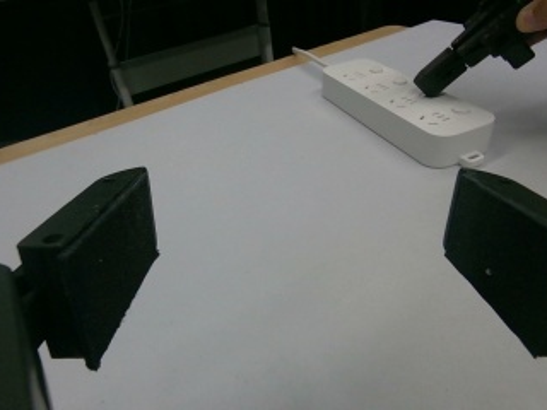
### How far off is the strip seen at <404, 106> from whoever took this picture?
34.4 centimeters

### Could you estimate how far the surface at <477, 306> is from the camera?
20.8 centimeters

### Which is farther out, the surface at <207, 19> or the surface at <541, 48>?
the surface at <207, 19>

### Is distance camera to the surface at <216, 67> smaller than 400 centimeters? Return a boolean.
true

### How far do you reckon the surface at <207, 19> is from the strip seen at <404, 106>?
174.9 centimeters

